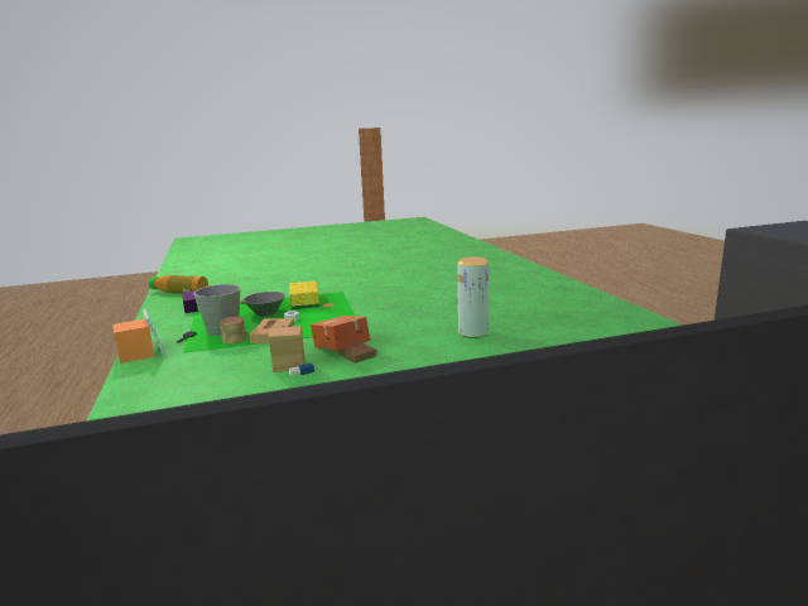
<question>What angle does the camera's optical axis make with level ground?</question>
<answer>17 degrees.</answer>
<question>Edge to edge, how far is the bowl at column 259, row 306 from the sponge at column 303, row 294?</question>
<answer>10 millimeters.</answer>
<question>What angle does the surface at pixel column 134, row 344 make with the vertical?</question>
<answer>0 degrees.</answer>
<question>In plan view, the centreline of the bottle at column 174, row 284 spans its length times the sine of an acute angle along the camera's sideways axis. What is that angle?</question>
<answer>73 degrees.</answer>
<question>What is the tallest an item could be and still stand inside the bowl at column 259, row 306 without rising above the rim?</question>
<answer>28 millimeters.</answer>
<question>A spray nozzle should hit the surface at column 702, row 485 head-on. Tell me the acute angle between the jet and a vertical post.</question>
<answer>90 degrees.</answer>
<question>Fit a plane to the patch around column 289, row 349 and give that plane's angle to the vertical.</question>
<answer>0 degrees.</answer>
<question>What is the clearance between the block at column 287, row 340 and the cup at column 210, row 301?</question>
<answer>169 millimeters.</answer>
